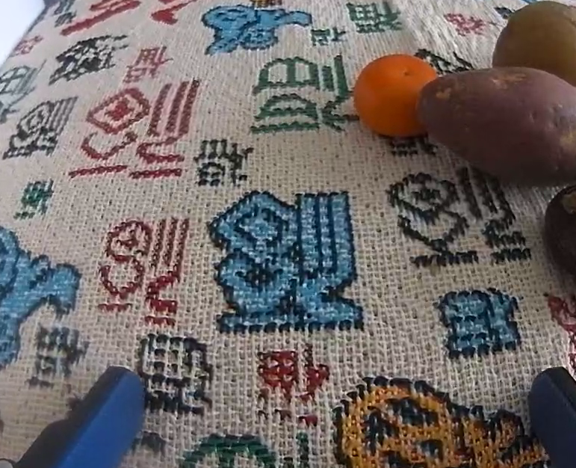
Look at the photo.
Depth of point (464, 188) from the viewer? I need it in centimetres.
~14.7 centimetres
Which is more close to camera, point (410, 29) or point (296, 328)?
Point (296, 328)
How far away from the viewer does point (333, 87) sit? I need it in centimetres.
~18.8 centimetres
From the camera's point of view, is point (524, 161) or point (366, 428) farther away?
Point (524, 161)
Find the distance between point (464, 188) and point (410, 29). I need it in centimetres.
~11.0 centimetres
